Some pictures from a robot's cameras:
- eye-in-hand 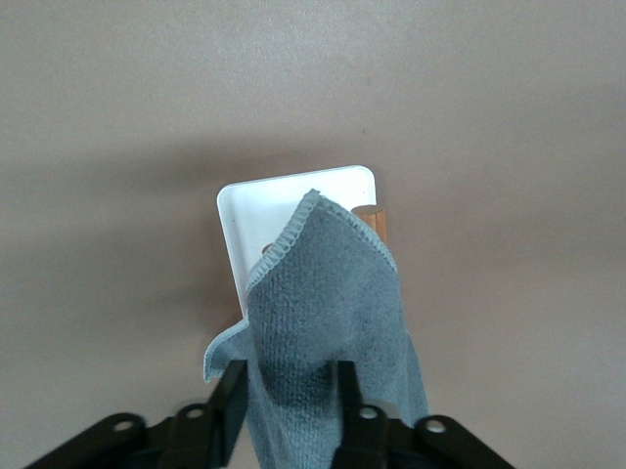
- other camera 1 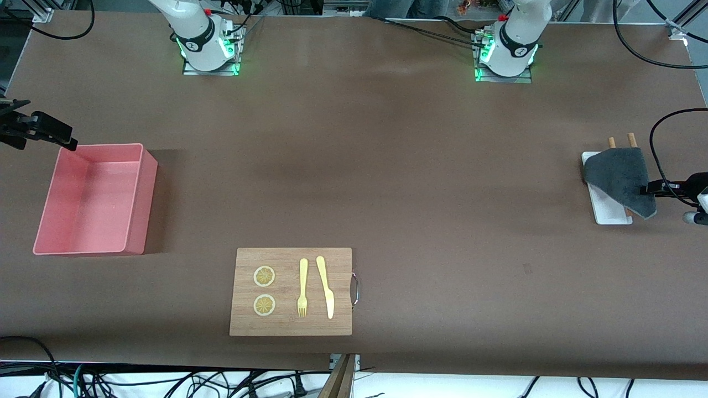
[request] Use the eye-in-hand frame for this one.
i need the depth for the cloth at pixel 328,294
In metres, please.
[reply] 0.138 metres
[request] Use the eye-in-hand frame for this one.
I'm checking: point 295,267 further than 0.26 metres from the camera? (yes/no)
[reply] no
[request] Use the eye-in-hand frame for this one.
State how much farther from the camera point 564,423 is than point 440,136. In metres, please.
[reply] 0.131 metres
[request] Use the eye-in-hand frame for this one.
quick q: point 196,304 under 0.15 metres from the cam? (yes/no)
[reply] no
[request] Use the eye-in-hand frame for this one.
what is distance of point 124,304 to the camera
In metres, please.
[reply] 0.265 metres
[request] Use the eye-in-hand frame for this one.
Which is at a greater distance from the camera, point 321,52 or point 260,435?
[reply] point 321,52
